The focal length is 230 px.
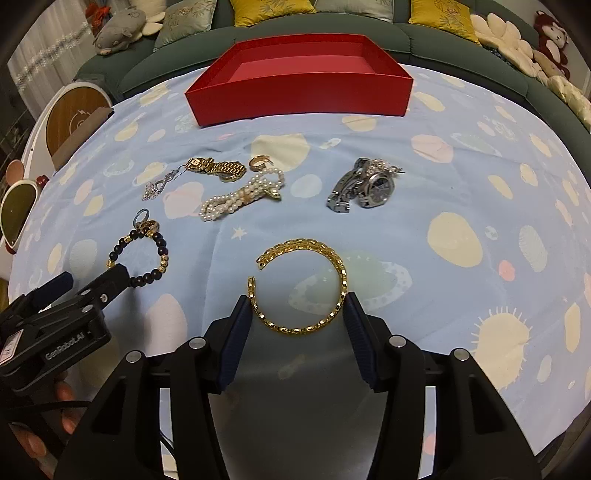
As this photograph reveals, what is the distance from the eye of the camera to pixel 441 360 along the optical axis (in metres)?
0.064

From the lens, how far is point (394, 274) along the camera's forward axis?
0.130 meters

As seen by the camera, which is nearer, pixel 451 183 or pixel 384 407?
pixel 384 407

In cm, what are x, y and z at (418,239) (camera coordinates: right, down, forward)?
(8.3, 0.0, 13.9)

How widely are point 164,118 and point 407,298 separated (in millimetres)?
370

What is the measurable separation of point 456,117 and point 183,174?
1.075 feet

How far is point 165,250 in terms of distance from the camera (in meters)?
0.153

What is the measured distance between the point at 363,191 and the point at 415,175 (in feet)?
0.189

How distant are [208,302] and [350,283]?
0.089 metres

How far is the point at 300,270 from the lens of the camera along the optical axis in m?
0.138

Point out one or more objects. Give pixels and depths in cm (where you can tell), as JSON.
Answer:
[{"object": "green sofa", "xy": [443, 41]}, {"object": "gold watch", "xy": [218, 168], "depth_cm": 18.7}, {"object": "gold cuff bangle", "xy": [296, 329]}, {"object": "pearl bracelet", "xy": [240, 196]}, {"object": "silver watch", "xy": [366, 185], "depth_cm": 14.9}, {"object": "red box", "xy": [296, 96], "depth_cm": 19.4}]

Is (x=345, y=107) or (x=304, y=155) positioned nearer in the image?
(x=304, y=155)

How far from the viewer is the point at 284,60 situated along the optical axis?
31.6cm

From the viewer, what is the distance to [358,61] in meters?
0.297

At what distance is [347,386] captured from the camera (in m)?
0.102

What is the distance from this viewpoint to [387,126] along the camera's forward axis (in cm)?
19.7

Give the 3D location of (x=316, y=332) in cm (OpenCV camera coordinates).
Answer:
(1.1, 5.1, 11.9)

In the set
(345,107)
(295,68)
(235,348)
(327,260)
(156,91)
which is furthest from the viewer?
(156,91)
